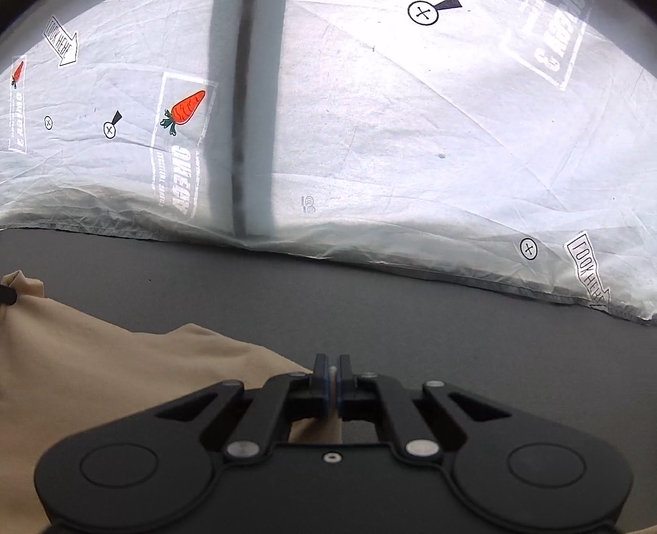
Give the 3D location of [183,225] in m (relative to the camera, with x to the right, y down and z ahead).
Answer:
(-0.189, -0.075, 0.345)

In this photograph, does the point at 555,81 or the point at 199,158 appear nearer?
the point at 555,81

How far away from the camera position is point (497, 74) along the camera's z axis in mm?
212

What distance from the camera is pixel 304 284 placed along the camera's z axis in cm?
30.8

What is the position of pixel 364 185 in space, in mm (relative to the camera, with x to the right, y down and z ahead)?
(31, -104, 308)

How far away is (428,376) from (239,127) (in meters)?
0.30

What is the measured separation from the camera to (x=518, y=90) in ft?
0.71

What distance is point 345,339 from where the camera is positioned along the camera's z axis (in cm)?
25.3

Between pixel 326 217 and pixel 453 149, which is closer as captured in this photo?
pixel 453 149

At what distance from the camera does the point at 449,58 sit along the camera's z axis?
21.3cm

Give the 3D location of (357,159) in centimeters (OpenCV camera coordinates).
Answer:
(2.3, -12.7, 29.1)

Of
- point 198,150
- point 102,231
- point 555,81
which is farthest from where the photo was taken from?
point 102,231

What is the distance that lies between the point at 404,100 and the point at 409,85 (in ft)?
0.05

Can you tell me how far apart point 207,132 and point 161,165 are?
0.293 feet

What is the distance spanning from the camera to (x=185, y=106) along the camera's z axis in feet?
0.89

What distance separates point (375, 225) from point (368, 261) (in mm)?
41

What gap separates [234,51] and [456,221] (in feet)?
1.00

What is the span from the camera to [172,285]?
0.934 ft

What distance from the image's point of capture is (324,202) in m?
0.32

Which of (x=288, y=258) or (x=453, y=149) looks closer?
(x=453, y=149)

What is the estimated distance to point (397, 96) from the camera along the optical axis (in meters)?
0.25

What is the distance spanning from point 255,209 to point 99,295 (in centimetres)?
20.1

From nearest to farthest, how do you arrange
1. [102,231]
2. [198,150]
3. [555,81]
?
[555,81] < [198,150] < [102,231]
